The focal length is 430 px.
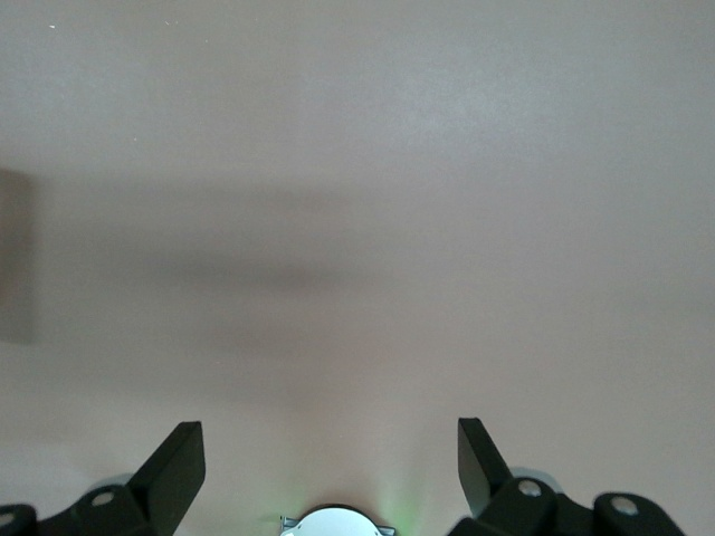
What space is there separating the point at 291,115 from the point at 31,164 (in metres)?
0.349

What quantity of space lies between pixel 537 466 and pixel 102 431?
683mm

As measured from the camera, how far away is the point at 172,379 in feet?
2.108

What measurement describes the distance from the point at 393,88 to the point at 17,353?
2.175ft

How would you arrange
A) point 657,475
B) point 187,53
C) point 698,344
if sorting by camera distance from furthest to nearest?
point 657,475
point 698,344
point 187,53

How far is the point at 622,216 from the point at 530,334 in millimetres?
194

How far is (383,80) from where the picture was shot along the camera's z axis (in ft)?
1.684

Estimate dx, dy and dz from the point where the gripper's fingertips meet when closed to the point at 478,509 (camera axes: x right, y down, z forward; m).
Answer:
(0.045, 0.010, -0.040)

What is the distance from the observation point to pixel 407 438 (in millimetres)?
656

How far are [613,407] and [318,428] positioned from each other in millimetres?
436

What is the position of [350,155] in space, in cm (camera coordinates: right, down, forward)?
(-1.3, -14.2, 54.0)

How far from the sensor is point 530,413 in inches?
24.99

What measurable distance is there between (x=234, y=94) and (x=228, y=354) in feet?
1.163

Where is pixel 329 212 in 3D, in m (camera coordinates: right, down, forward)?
(-0.041, -0.074, 0.562)

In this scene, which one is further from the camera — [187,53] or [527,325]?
[527,325]

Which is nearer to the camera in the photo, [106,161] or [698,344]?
[106,161]

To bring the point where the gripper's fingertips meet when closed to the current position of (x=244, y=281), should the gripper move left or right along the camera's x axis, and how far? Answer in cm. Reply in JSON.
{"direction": "left", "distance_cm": 14.9}

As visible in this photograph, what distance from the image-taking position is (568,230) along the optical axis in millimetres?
555

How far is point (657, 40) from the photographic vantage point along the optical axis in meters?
0.489

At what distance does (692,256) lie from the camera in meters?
0.557

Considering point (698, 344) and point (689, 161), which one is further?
point (698, 344)

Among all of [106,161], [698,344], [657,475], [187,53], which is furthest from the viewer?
[657,475]

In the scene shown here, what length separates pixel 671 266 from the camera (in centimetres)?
56.3

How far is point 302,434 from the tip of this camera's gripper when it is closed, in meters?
0.540

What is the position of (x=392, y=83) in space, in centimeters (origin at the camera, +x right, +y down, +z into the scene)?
(3.9, -22.3, 51.4)

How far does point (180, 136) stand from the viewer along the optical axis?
0.541m

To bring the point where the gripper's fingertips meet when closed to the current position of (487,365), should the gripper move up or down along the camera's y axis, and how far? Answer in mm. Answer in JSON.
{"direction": "down", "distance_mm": 77}
